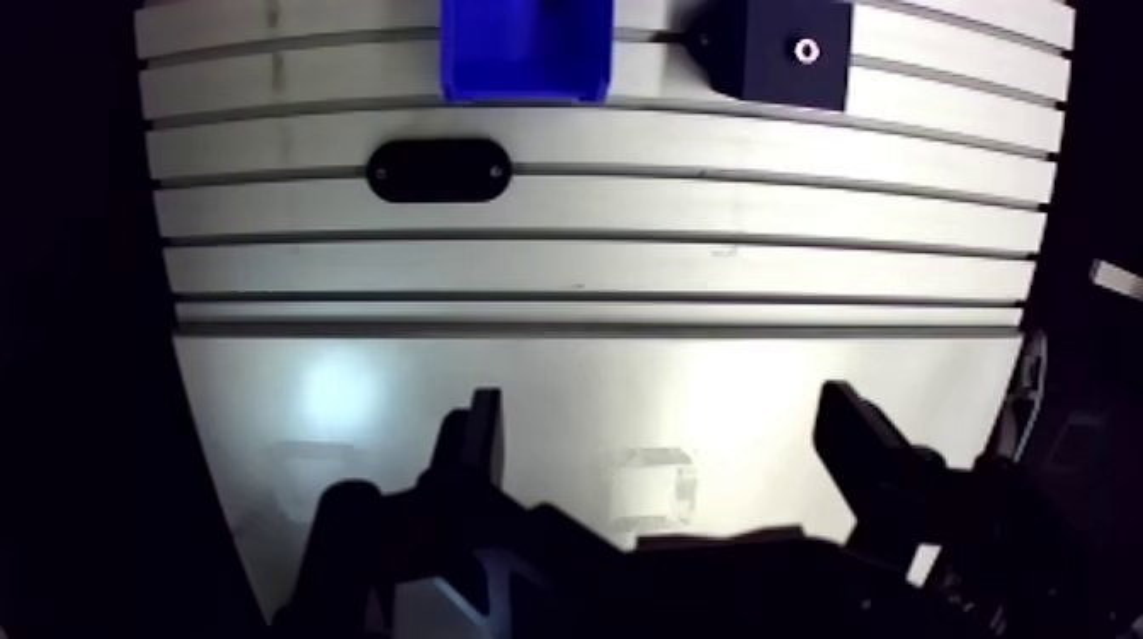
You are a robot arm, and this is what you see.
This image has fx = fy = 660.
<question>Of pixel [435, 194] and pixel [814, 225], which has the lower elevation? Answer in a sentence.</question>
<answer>It's pixel [814, 225].</answer>
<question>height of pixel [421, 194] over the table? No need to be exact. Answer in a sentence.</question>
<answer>Its height is 0.02 meters.</answer>
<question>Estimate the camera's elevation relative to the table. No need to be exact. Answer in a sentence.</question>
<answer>It's 0.47 meters up.</answer>
